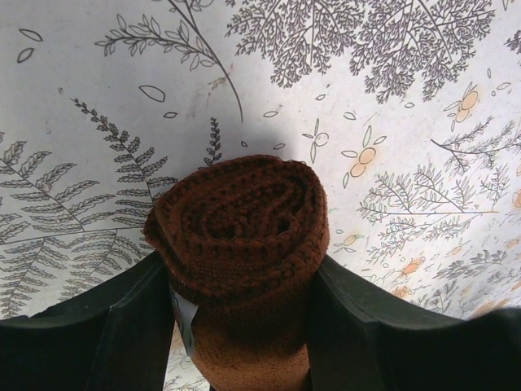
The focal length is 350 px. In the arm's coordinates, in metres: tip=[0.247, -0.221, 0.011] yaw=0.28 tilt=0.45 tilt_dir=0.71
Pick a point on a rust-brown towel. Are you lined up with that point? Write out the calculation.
Rust-brown towel: pixel (240, 236)
Where the gripper would land: (238, 245)
Offset right in the picture ≈ -0.008 m
Offset up in the picture ≈ 0.029 m
Picture right, in the arm's axes = (cos(yaw), sin(yaw)) = (cos(0.28), sin(0.28)) = (0.961, 0.276)
Picture up, in the arm's axes = (-sin(yaw), cos(yaw)) = (-0.276, 0.961)
Move = offset right × picture right + offset up × picture up = -0.008 × (0.961, 0.276) + 0.029 × (-0.276, 0.961) = (-0.016, 0.026) m
Target = tip + move = (0.247, -0.221) + (-0.016, 0.026) = (0.231, -0.195) m
Length of the move = √((-0.016)² + 0.026²) = 0.031 m
Lined up (within 0.02 m)? 0.031 ≥ 0.02, so no
